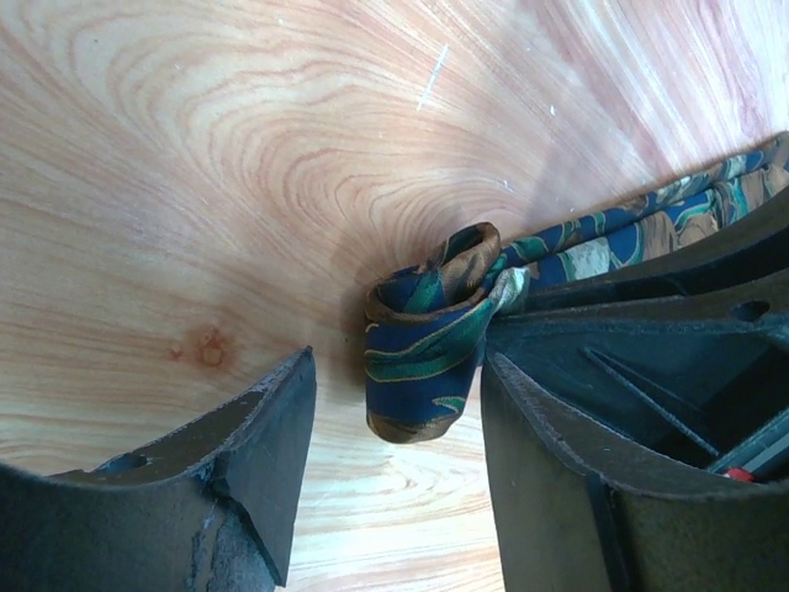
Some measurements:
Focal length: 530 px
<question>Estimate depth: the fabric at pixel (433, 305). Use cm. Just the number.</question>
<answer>14.6</answer>
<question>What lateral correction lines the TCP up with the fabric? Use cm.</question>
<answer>right 1.0</answer>
